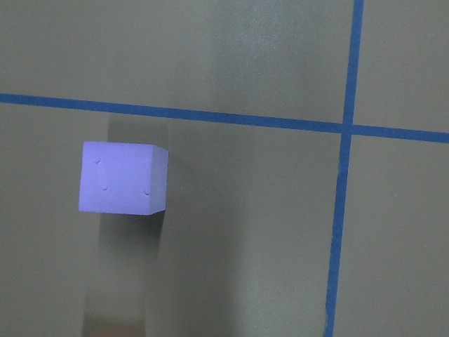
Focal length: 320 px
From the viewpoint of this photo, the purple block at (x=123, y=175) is 0.277 meters away.
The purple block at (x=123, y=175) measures 0.079 meters across.
